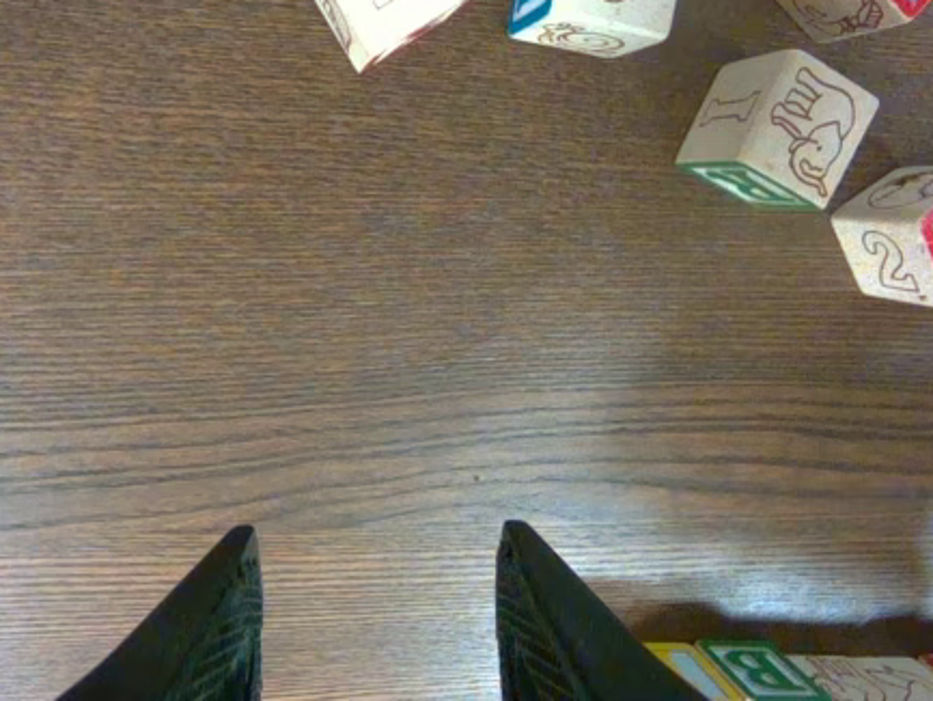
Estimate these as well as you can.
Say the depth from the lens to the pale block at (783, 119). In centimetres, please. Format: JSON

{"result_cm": 17.4}

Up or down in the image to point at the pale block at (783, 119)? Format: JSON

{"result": "up"}

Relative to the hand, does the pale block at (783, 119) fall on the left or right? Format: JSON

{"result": "right"}

